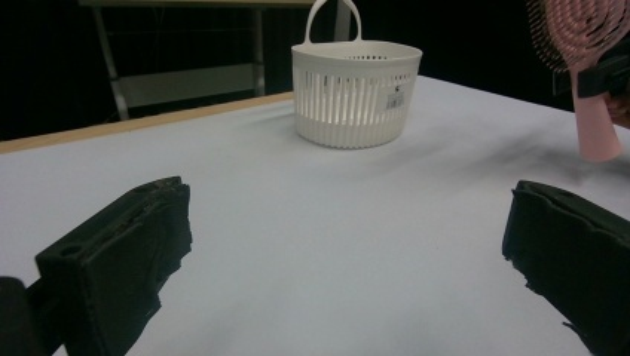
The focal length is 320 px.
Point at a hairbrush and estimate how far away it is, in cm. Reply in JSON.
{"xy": [578, 28], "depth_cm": 25.1}
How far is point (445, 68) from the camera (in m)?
1.251
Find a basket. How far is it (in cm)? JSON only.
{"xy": [355, 76], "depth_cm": 32.5}
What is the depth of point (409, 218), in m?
0.266
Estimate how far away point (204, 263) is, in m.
0.213
